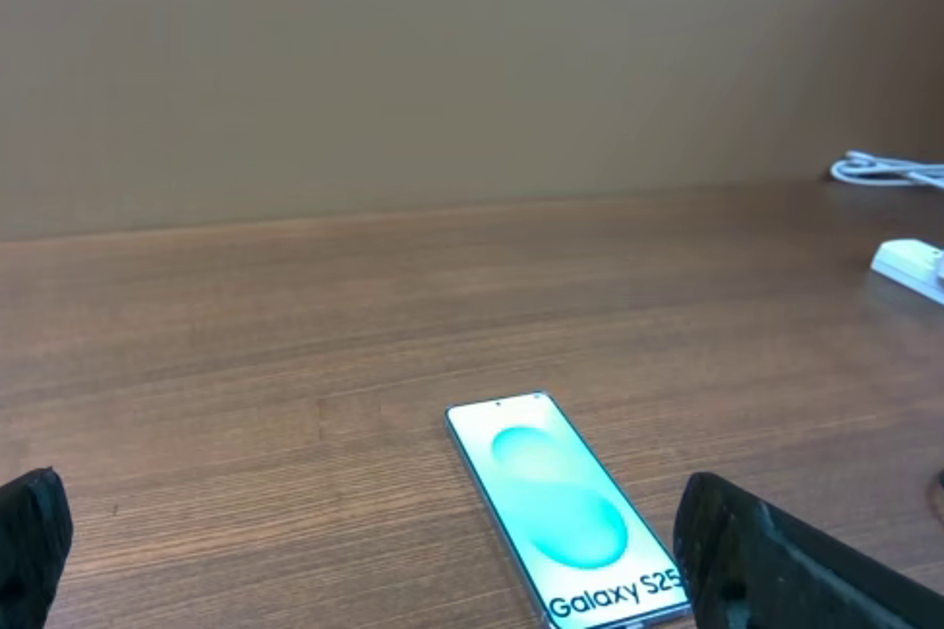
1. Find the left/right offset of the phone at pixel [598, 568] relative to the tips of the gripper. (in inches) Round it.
Probably 4 in to the right.
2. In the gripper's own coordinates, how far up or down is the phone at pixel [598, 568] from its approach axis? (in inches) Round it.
It's 7 in down in the gripper's frame.
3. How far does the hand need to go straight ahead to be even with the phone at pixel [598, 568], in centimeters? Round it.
Around 13 cm forward.
